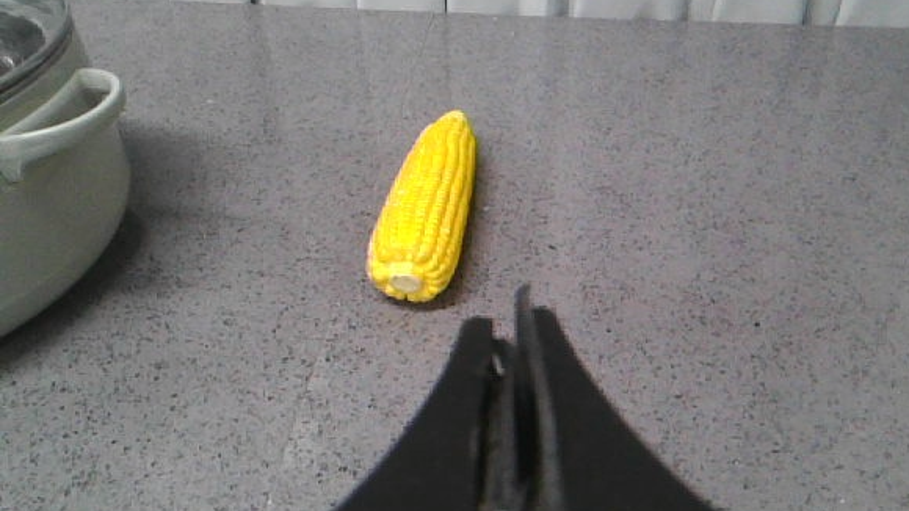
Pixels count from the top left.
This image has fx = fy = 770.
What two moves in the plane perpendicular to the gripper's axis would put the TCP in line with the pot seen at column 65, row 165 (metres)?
left by 0.224 and down by 0.069
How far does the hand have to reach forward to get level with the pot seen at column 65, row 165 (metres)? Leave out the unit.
0.270
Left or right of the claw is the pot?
left
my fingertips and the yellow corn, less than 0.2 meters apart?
no
